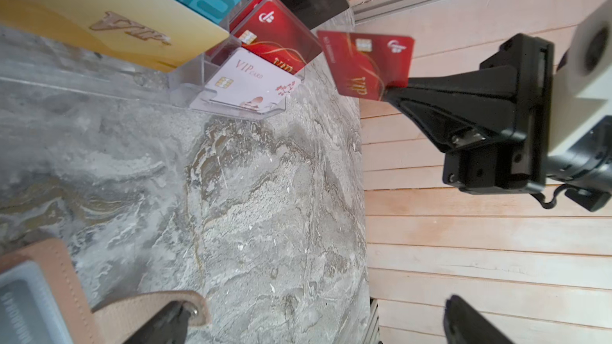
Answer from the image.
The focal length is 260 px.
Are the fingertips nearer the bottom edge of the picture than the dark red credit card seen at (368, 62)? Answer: yes
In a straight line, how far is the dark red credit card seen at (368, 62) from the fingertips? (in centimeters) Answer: 13.6 centimetres
